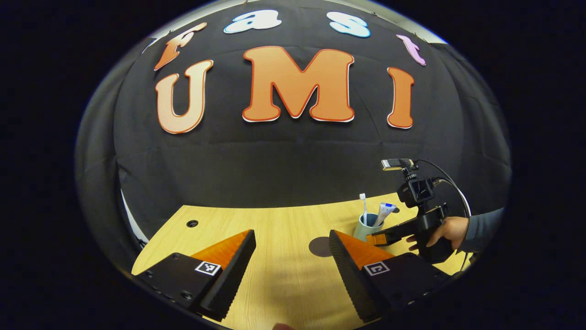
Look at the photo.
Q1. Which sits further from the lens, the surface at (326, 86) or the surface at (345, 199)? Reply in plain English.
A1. For the surface at (345, 199) versus the surface at (326, 86), the deeper object is the surface at (345, 199).

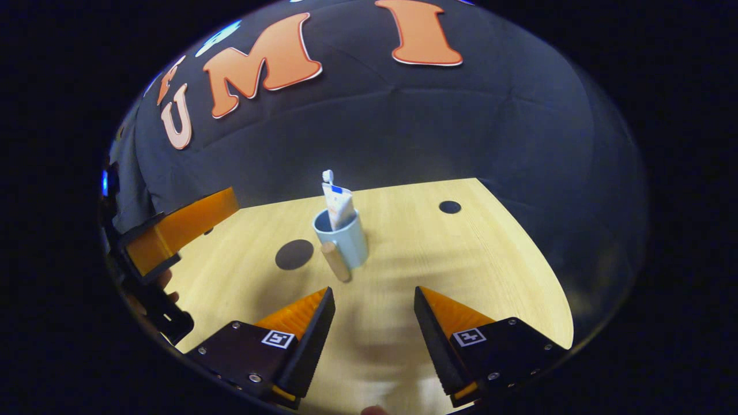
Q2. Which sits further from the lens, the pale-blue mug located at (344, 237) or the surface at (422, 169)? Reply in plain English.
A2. For the surface at (422, 169) versus the pale-blue mug located at (344, 237), the deeper object is the surface at (422, 169).

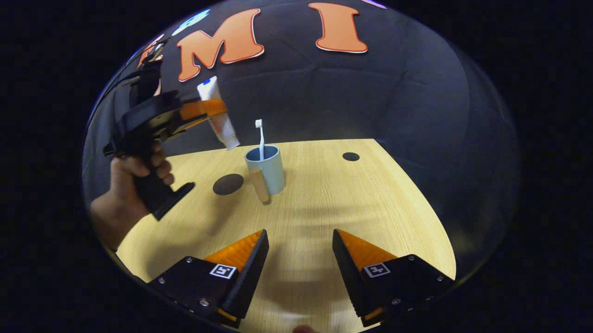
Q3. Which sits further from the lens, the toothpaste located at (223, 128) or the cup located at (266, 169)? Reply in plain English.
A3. For the cup located at (266, 169) versus the toothpaste located at (223, 128), the deeper object is the cup.

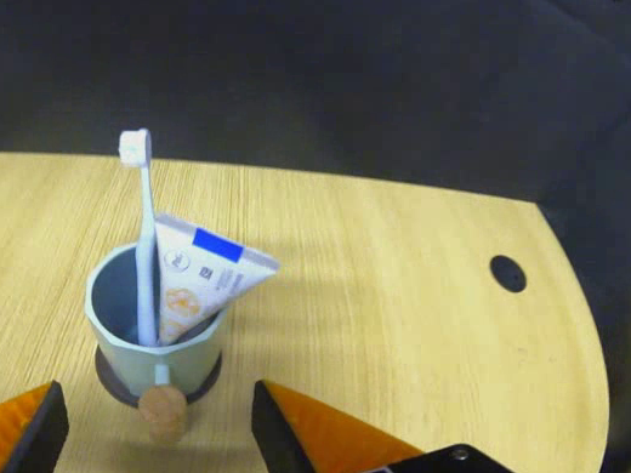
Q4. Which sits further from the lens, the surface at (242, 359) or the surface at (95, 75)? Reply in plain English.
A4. For the surface at (95, 75) versus the surface at (242, 359), the deeper object is the surface at (95, 75).

